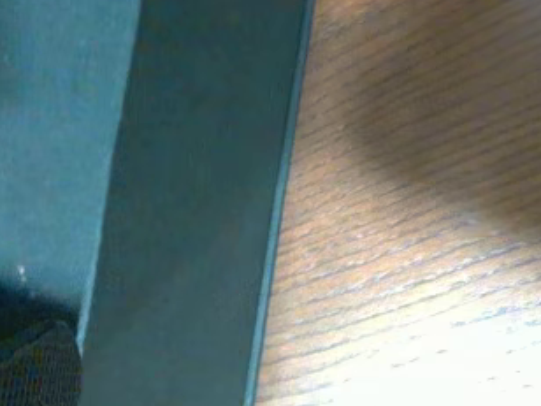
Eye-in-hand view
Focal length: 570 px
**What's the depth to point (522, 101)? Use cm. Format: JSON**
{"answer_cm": 16.0}

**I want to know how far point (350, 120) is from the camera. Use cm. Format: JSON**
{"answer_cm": 18.7}

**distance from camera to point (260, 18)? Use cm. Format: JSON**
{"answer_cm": 17.1}

